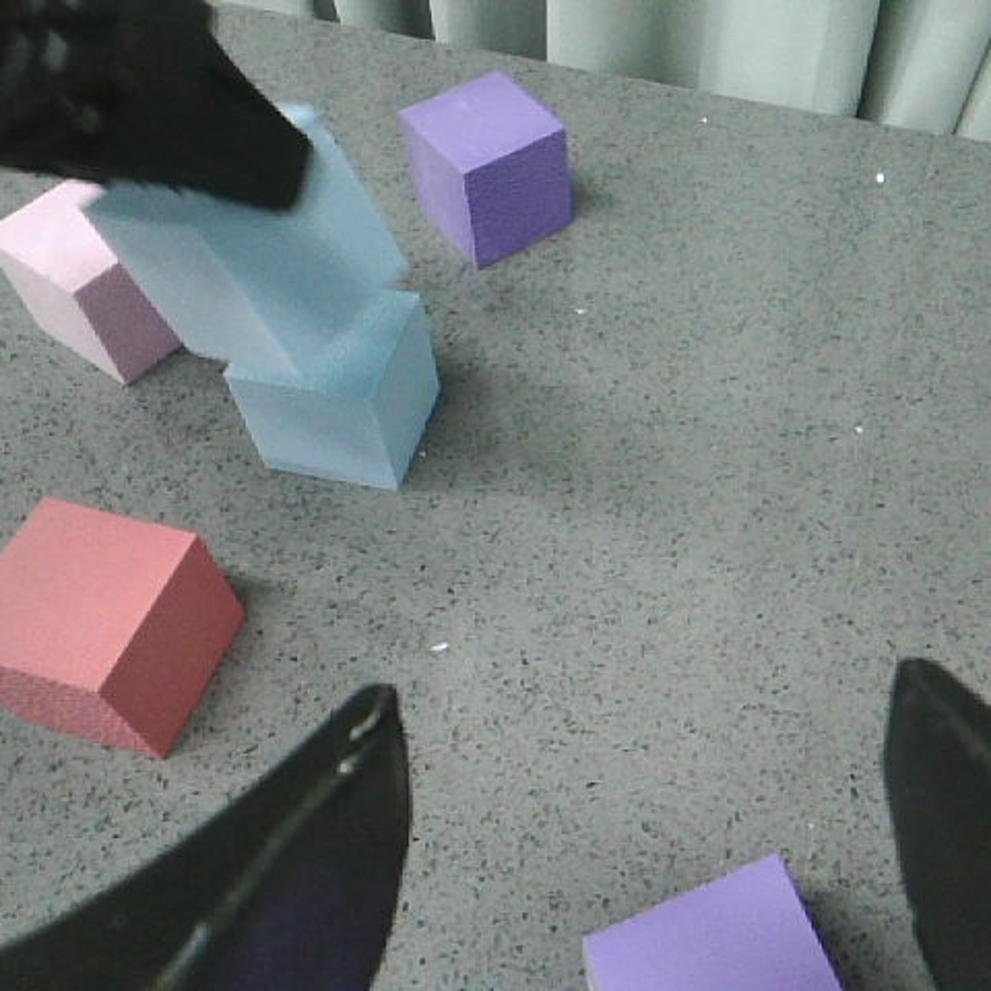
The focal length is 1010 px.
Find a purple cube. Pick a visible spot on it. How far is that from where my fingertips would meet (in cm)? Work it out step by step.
Where the fingertips would meet: pixel (664, 750), depth ≈ 11.7 cm
Purple cube: pixel (486, 145), depth ≈ 48.6 cm
Ahead = object depth − fingertip depth = 48.6 − 11.7 = 36.9 cm
Right of the fingertips ≈ -7.5 cm
Down from the fingertips ≈ -18.7 cm
Total distance = √(ahead² + right² + down²) = √(36.9² + (-7.5)² + (-18.7)²) = 42.0 cm
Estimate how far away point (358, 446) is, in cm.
41.6
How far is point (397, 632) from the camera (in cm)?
40.0
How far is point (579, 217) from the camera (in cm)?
54.9
